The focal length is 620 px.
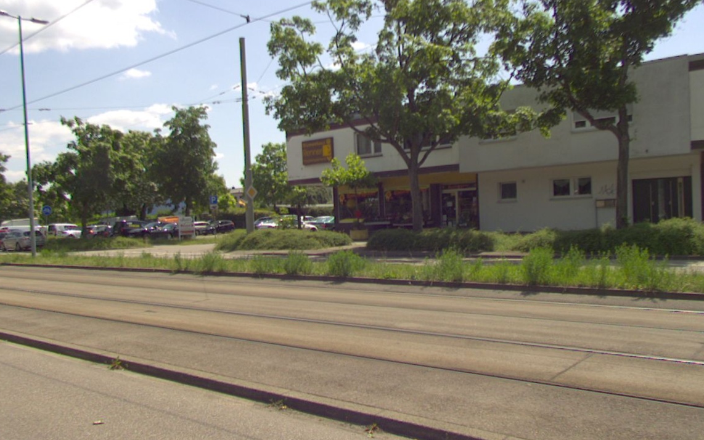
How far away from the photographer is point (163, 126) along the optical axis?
44.1m

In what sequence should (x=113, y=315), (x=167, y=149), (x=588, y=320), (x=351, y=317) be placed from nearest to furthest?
(x=588, y=320) < (x=351, y=317) < (x=113, y=315) < (x=167, y=149)

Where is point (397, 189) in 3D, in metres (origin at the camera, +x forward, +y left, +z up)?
(35.86, -2.65, 1.70)

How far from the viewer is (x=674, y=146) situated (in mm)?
25197

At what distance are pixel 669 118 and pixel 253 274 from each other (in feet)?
62.1

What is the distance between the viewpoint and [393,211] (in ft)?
132

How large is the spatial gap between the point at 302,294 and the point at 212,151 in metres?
34.5

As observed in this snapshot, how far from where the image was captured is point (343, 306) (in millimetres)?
9770

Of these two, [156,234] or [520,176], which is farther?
[156,234]

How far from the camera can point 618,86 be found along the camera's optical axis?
63.8 feet

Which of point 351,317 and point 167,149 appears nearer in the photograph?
point 351,317

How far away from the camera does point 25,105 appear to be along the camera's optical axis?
25.2 metres

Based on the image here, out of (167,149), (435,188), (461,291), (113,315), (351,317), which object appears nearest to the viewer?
(351,317)

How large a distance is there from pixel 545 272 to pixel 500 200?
2151 cm

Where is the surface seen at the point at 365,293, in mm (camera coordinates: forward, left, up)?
(11374, -231, -1313)

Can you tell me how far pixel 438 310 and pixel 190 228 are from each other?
1470 inches

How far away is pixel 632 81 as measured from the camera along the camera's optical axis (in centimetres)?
1928

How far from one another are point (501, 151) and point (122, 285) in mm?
20194

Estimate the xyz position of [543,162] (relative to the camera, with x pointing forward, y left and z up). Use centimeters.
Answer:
(2844, -864, 250)

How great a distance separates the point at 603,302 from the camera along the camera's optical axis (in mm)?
9858

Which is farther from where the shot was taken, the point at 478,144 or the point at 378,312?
the point at 478,144

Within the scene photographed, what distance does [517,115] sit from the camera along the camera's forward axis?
2575cm

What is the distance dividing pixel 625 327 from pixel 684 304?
2.36 meters
